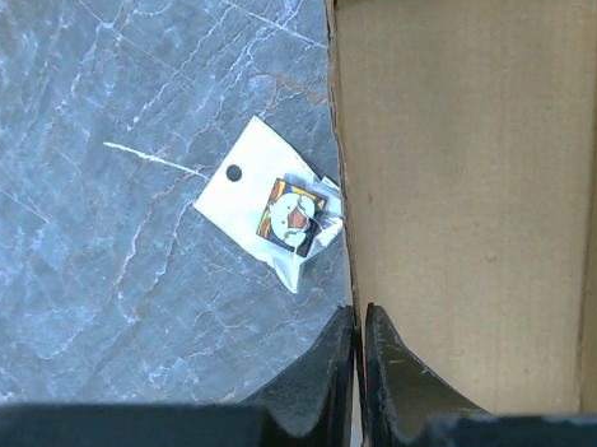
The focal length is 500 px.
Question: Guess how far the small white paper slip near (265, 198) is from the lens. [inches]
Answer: Close to 8.7 in.

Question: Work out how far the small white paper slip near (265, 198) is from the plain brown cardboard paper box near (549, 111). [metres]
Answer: They're about 0.124 m apart.

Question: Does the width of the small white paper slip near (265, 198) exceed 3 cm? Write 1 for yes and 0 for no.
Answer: 1

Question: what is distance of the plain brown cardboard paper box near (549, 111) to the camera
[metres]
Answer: About 0.155 m from the camera.

